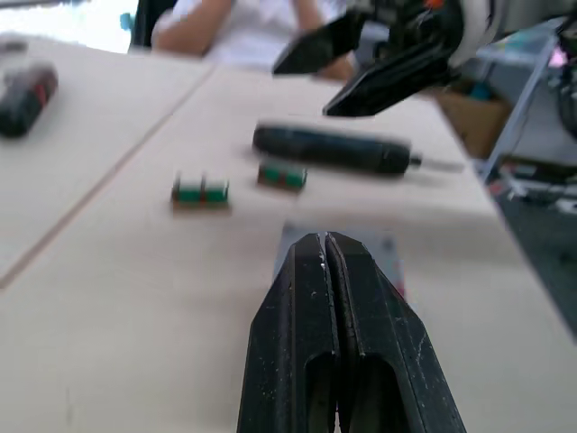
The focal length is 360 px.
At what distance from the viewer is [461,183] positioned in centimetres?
41.0

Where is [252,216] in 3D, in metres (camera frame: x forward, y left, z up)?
(0.307, 0.031, -0.001)

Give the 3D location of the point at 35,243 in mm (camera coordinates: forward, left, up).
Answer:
(251, 180, -20)

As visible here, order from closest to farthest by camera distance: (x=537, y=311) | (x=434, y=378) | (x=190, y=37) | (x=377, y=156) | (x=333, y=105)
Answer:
(x=434, y=378) < (x=333, y=105) < (x=537, y=311) < (x=377, y=156) < (x=190, y=37)

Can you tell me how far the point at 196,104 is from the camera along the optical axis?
47.7 cm

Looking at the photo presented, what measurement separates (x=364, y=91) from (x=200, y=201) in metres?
0.16

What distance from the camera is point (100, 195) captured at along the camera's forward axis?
0.30m

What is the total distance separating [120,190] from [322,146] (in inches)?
7.89

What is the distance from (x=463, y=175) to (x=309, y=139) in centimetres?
19.9

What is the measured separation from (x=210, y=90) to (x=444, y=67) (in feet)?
1.28

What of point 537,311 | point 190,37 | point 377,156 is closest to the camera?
point 537,311

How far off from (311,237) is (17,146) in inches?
14.84

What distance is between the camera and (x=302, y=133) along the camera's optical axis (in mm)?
377

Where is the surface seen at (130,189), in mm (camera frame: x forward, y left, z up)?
(312, 139, 22)

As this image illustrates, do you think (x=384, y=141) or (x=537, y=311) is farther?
(x=384, y=141)

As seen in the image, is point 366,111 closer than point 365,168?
Yes

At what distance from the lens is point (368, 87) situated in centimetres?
19.6

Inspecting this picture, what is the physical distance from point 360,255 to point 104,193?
28.8cm

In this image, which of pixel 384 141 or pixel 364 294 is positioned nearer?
pixel 364 294

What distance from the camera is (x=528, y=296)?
28.0 centimetres

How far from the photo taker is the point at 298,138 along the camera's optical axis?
374 mm

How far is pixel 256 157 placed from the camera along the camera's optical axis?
38.6 cm

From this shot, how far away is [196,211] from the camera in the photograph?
0.30 metres
